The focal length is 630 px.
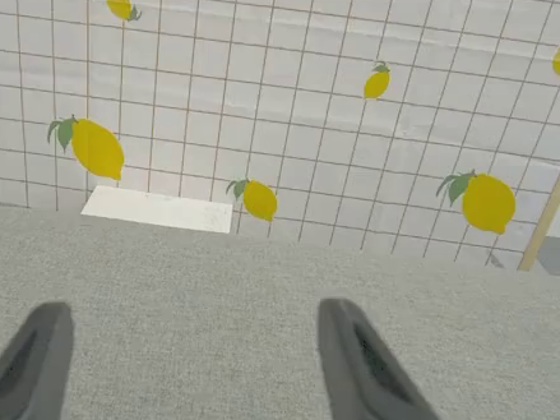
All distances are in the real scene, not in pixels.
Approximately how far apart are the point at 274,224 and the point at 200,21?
322mm

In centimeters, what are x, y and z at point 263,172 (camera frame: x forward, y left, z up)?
(96.9, 2.8, 5.7)

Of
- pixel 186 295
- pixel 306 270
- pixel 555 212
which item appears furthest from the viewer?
pixel 555 212

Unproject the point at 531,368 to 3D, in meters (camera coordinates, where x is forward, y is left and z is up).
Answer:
(0.363, -0.138, -0.088)

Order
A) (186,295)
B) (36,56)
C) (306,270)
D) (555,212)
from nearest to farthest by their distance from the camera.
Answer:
(186,295), (306,270), (36,56), (555,212)

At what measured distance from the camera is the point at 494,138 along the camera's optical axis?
95.6 centimetres

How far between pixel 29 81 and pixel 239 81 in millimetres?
307

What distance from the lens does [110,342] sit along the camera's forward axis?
1.036 ft

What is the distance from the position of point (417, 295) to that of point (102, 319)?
20.6 cm

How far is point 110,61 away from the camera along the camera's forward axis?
88.1 centimetres

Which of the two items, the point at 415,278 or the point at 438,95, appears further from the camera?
the point at 438,95

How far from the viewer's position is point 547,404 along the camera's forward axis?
33.6 centimetres

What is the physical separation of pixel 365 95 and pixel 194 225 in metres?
0.301

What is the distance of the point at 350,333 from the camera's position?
0.320ft

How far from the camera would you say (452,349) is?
36.7cm

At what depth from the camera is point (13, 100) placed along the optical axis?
0.901 m

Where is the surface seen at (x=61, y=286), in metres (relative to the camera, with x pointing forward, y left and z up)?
(0.355, 0.130, -0.045)

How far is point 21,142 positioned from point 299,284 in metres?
0.688

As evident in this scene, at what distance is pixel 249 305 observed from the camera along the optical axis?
1.214ft

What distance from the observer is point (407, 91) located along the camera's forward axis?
3.017 ft

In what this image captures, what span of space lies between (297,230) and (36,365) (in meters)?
0.917

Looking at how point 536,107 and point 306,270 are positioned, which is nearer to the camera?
point 306,270
